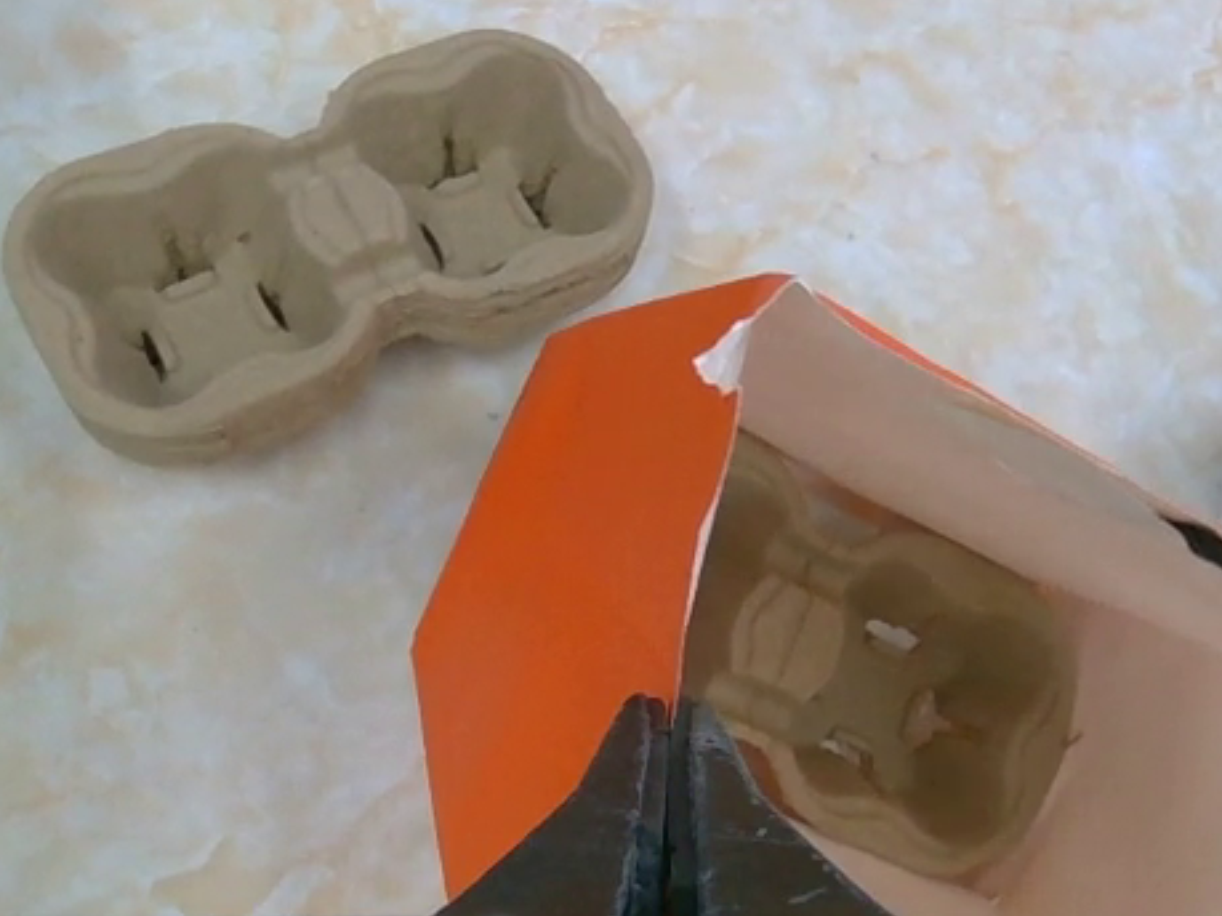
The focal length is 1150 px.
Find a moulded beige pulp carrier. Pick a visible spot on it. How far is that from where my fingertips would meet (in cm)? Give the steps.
Where the fingertips would meet: at (671, 733), depth ~ 14.9 cm
Moulded beige pulp carrier: at (232, 251), depth ~ 42.1 cm
Ahead = object depth - fingertip depth = 42.1 - 14.9 = 27.2 cm
Right of the fingertips ~ -16.1 cm
Down from the fingertips ~ -14.1 cm
Straight-line distance = sqrt(ahead**2 + right**2 + down**2) = sqrt(27.2**2 + (-16.1)**2 + (-14.1)**2) = 34.6 cm
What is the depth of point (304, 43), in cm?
49.0
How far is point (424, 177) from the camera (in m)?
0.442
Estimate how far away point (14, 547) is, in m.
0.405
